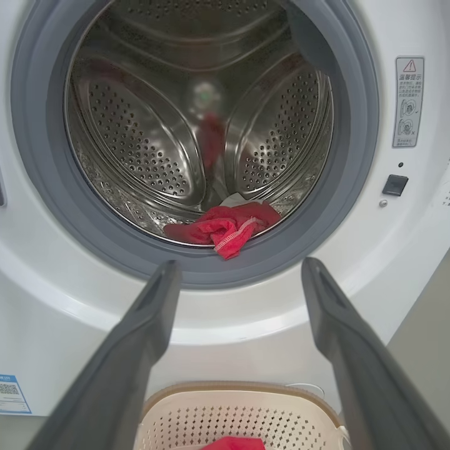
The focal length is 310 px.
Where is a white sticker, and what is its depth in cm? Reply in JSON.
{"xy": [408, 63], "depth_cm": 26.5}
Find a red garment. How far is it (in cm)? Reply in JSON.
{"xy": [228, 225], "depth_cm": 42.3}
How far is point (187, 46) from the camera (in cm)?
53.8
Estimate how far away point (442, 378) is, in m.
0.74
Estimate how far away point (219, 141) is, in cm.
63.6
